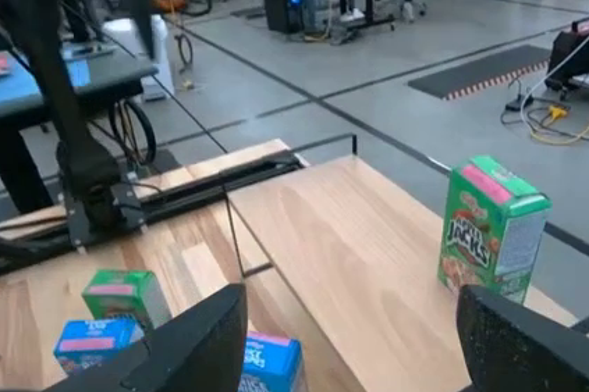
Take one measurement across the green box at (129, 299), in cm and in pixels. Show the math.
Actual size ≈ 9.0 cm
Edge pixels: (82, 298), (164, 301)
Apparent size = sqrt((164 - 82)^2 + (301 - 298)^2) = 82 px
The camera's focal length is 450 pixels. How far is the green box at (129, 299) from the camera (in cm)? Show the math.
Depth = focal length * actual size / apparent size = 450 * 9.0 / 82 = 49.4 cm
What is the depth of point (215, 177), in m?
0.900
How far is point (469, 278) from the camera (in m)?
0.389
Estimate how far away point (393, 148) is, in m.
2.757
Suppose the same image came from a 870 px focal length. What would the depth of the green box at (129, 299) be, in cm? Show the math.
Depth = focal length * actual size / apparent size = 870 * 9.0 / 82 = 95.5 cm
